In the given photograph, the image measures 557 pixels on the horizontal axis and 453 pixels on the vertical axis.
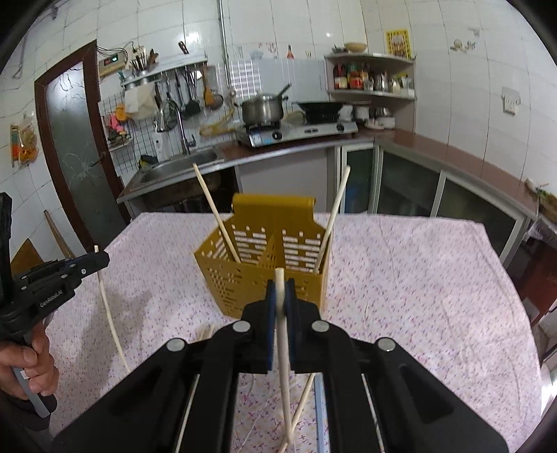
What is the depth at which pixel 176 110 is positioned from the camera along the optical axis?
3.554 feet

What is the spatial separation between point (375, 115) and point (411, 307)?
1814 millimetres

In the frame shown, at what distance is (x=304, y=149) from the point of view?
1.085m

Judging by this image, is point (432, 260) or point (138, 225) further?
point (138, 225)

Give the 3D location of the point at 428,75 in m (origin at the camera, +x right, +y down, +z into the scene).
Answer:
(1.156, -1.188, 1.012)

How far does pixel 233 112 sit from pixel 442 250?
1.488 m

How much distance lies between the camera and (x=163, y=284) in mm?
370

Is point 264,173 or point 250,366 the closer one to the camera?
point 250,366

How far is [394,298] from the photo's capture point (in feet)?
0.981

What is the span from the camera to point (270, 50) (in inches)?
46.84

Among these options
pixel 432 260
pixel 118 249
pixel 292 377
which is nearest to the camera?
pixel 292 377

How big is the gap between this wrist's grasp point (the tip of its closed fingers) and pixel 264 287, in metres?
0.111

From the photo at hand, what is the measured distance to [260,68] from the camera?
124.6 centimetres

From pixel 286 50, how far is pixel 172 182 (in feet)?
4.354

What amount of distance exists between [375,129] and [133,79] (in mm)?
1809

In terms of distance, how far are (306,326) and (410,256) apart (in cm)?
38.4

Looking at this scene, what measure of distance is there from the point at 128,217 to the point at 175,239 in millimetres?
1358

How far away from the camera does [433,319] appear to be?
248 mm

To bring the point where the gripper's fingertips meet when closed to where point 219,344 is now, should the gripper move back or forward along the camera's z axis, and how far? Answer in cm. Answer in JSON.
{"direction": "back", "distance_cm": 6.6}

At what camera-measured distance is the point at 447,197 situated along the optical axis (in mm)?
870

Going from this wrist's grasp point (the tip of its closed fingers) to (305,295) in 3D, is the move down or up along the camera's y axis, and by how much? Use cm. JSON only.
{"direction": "down", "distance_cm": 3.4}

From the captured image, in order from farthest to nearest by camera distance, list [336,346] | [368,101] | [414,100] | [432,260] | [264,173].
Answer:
[368,101]
[414,100]
[264,173]
[432,260]
[336,346]

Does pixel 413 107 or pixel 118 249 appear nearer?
pixel 118 249

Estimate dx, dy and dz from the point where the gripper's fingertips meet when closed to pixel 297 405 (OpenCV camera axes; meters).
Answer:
(0.021, 0.174, 0.063)

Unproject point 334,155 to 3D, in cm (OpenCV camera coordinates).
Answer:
(33.5, -44.1, 120.3)

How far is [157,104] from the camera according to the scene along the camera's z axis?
3.534 feet

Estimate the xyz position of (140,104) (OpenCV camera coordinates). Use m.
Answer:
(-0.846, -0.766, 0.943)
